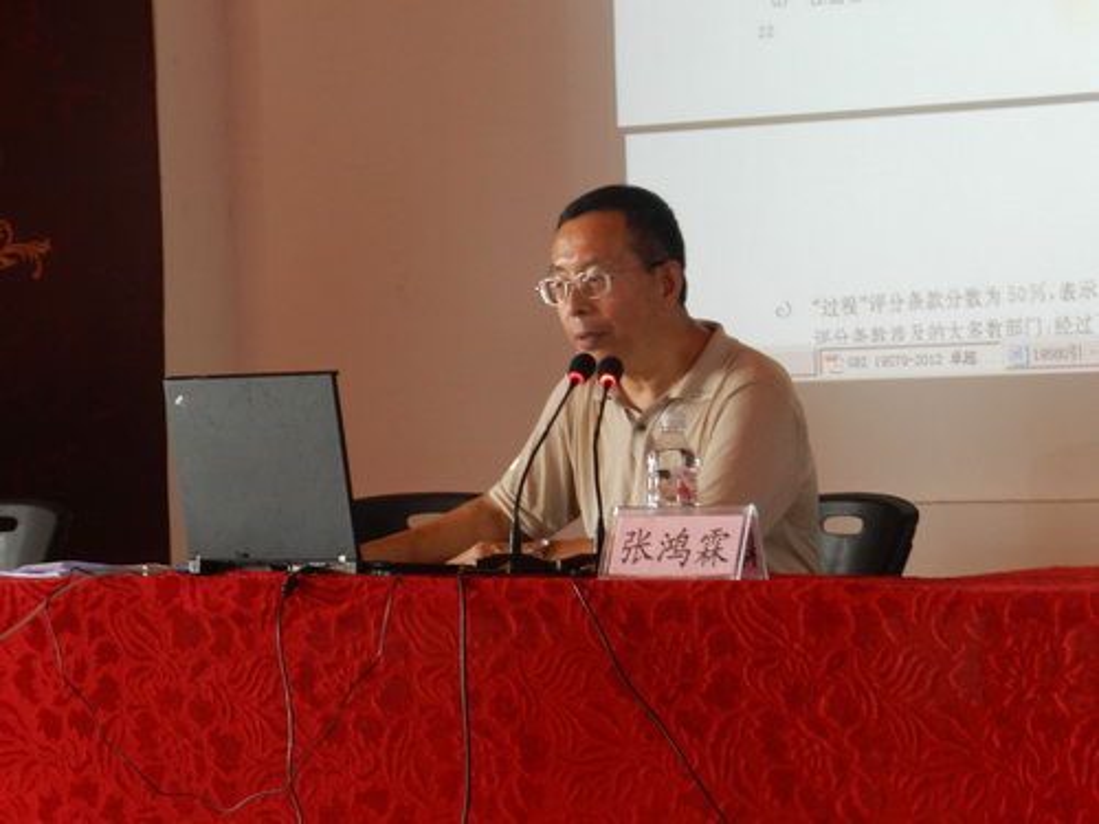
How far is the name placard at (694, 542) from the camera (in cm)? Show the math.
Opposite edges: (605, 545), (760, 543)
Actual size ≈ 19.8 cm
Size in the image = √((760 - 605)² + (545 - 543)²) = 155 px
Focal length ≈ 3640 px
Distance from the camera = focal length · actual size / size in the image = 3640 · 19.8 / 155 = 465.0 cm
